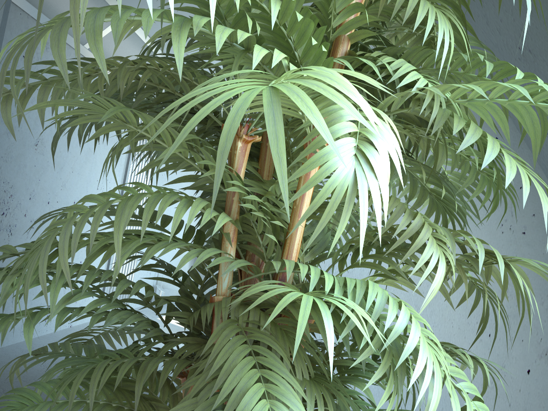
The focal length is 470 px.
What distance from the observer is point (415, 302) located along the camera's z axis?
1735 mm

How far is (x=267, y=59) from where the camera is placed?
1.94 feet

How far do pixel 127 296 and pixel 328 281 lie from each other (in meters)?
1.49

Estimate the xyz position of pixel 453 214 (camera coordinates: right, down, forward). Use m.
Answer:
(0.32, 0.02, 0.84)

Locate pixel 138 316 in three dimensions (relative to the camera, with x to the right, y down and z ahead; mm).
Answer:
(-207, 169, 727)

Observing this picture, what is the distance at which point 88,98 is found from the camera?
0.63m

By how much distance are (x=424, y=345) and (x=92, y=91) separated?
0.63m

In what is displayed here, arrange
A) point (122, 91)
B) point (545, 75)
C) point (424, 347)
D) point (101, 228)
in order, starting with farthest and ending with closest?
point (101, 228)
point (545, 75)
point (122, 91)
point (424, 347)

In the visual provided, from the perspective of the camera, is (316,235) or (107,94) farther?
(107,94)

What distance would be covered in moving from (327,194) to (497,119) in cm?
41

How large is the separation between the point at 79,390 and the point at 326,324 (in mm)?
380

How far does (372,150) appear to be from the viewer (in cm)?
43

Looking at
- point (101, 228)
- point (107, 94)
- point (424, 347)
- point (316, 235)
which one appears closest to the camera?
point (316, 235)

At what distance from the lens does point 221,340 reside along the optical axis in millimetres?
584

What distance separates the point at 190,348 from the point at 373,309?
27cm

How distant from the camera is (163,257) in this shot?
6.21ft

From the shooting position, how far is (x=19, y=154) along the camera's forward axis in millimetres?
2019

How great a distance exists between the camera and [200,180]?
29.3 inches

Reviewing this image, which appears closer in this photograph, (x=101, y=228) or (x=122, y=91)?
(x=122, y=91)

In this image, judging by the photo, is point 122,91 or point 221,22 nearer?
point 221,22

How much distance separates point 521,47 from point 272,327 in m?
1.29

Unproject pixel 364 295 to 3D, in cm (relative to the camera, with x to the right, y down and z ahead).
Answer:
(13, 13, 67)

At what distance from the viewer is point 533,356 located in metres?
1.67
